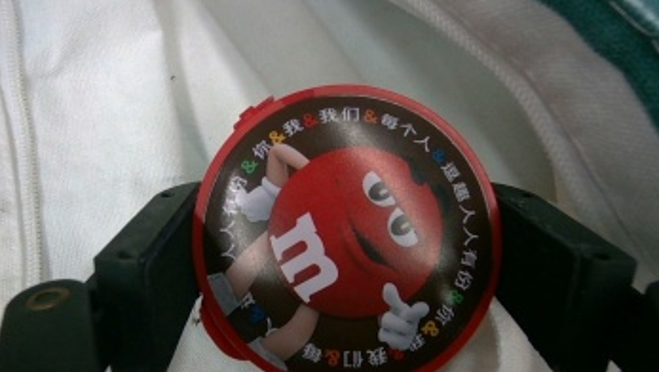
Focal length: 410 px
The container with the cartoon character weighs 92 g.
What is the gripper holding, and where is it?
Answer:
A container with a cartoon candy character on it is between the two black gripper fingers.
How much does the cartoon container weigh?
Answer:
92 g
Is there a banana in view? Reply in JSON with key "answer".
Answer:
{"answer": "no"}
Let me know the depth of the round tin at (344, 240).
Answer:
8.2 cm.
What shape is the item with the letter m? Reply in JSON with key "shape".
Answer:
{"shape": "round"}
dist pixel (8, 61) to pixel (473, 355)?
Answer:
17.4 cm.
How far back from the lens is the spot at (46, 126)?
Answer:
13.6 cm.
